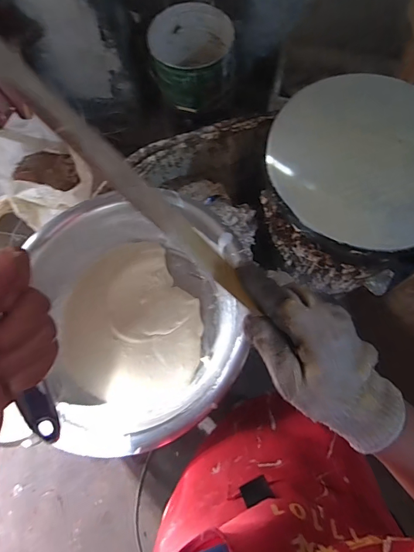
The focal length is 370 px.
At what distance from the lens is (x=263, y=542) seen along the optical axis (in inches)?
12.51

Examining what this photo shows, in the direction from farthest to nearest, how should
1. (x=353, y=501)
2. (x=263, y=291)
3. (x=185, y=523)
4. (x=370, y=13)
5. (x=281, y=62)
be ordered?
(x=281, y=62) → (x=370, y=13) → (x=185, y=523) → (x=353, y=501) → (x=263, y=291)

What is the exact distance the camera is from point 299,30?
1.466 metres

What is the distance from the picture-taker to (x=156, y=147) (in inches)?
36.61

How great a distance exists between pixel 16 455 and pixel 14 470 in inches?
1.97

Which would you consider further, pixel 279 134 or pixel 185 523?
pixel 279 134

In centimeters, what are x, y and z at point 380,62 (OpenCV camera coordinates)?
(74.4, -91.5, 144.9)

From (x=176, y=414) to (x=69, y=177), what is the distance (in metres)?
0.896

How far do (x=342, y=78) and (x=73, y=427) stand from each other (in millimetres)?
826

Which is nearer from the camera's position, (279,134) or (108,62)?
(279,134)

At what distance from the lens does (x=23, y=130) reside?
1039mm

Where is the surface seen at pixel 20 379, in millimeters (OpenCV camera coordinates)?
(-119, 64, 255)

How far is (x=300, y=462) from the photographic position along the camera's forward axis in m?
0.519

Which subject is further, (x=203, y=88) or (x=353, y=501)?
(x=203, y=88)

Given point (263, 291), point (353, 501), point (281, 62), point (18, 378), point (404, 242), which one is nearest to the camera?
point (18, 378)

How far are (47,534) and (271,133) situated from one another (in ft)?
4.941

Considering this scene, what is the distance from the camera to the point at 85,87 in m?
1.571

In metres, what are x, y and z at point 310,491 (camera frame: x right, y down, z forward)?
(0.120, 0.243, 0.451)

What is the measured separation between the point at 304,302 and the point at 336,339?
3.8 centimetres

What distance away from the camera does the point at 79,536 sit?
1392 millimetres

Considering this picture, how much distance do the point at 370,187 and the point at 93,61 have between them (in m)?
1.317

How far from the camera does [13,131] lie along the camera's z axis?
3.378ft

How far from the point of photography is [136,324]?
2.954 feet
